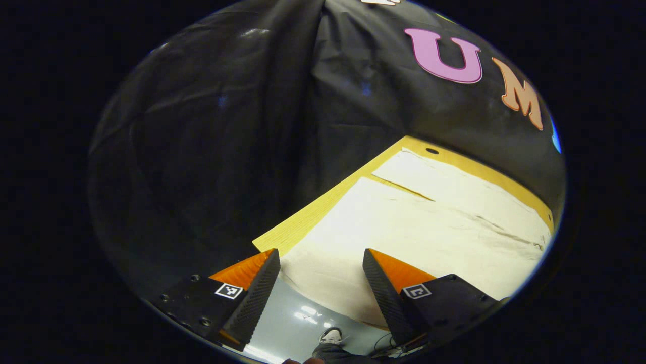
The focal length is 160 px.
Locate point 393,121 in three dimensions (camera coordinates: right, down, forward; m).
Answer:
(0.293, -0.296, 0.578)

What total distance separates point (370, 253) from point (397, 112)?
0.632m

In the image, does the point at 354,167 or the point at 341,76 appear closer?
the point at 341,76

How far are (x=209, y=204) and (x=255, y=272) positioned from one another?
1.346ft

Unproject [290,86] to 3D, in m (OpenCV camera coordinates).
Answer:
(-0.114, -0.390, 0.466)

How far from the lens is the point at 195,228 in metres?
0.365

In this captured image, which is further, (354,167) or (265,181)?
(354,167)

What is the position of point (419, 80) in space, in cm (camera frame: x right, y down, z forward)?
(35.8, -43.6, 39.9)

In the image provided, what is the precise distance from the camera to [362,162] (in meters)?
0.744

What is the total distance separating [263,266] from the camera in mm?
102

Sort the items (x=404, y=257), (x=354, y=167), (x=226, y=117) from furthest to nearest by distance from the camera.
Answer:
(x=354, y=167)
(x=226, y=117)
(x=404, y=257)

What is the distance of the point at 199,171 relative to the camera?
33.4cm

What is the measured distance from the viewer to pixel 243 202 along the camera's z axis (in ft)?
1.565

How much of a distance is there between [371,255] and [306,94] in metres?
0.659

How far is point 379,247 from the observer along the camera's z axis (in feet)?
0.569

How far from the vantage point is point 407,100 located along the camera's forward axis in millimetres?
490

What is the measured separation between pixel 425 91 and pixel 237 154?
697 millimetres

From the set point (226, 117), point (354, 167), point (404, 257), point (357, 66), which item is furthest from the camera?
point (354, 167)

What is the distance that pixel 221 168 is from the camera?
0.386 metres

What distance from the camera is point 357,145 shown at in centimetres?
70.6

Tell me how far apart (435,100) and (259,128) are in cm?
63.8

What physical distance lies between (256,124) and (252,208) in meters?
0.310

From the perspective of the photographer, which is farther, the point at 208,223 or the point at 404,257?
the point at 208,223
